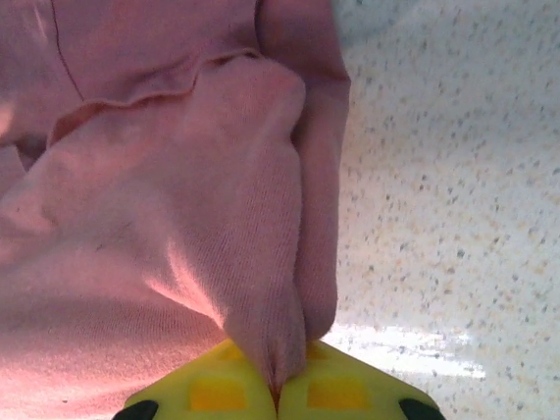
pixel (490, 280) camera distance:
19.7 centimetres
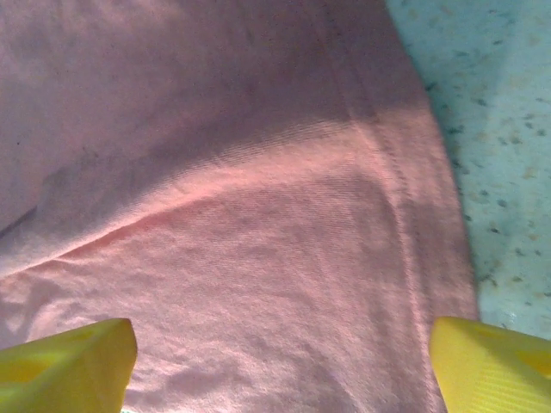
pixel (450, 321) camera distance:
8.4 centimetres
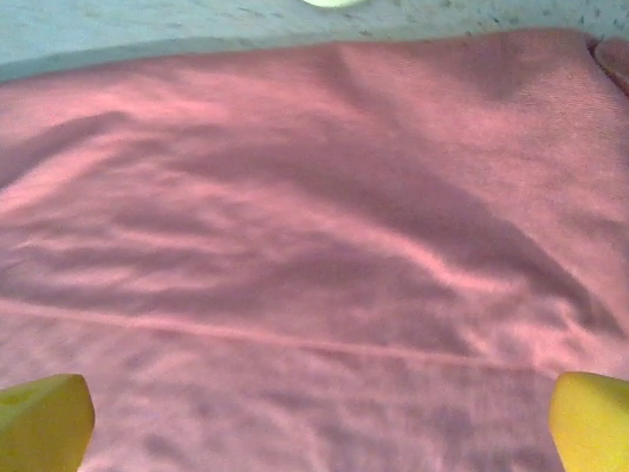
pixel (109, 292) camera distance:
23.2 centimetres
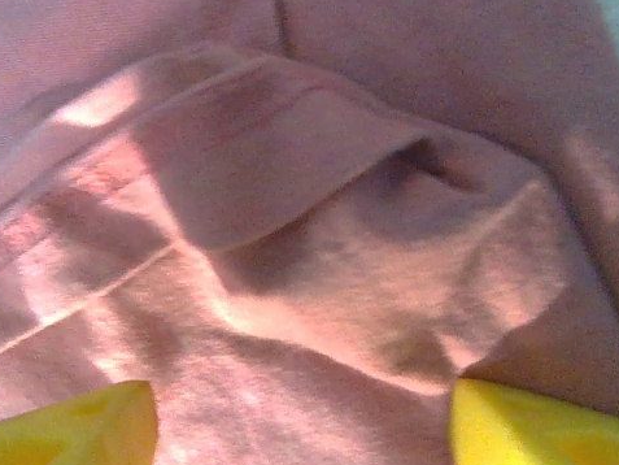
pixel (424, 259) camera distance:
8.6 centimetres
